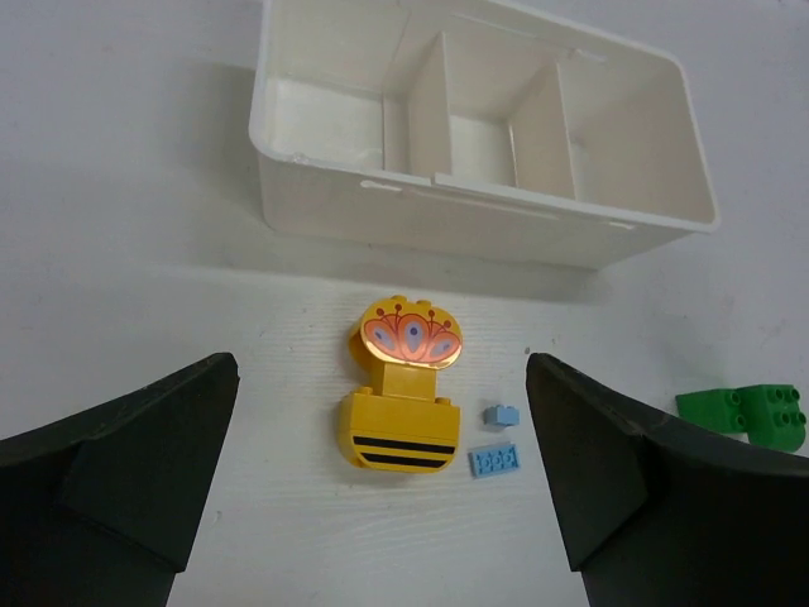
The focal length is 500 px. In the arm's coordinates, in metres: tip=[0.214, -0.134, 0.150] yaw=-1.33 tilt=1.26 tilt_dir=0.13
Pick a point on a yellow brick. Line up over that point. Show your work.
Yellow brick: pixel (398, 431)
Where the gripper would land: (314, 424)
Offset right in the image ~ 0.042 m
Offset up in the image ~ -0.006 m
Image right, in the arm's axes = (cos(yaw), sin(yaw)) = (cos(-1.33), sin(-1.33)) = (0.238, -0.971)
Image up, in the arm's axes = (-sin(yaw), cos(yaw)) = (0.971, 0.238)
Move = offset right * image right + offset up * image up = 0.042 * (0.238, -0.971) + (-0.006) * (0.971, 0.238) = (0.004, -0.042) m
New position = tip + move = (0.214, -0.134) + (0.004, -0.042) = (0.218, -0.176) m
Distance to move = sqrt(0.004**2 + (-0.042)**2) = 0.042 m
Lined up before moving (within 0.02 m)? 0.042 >= 0.02, so no
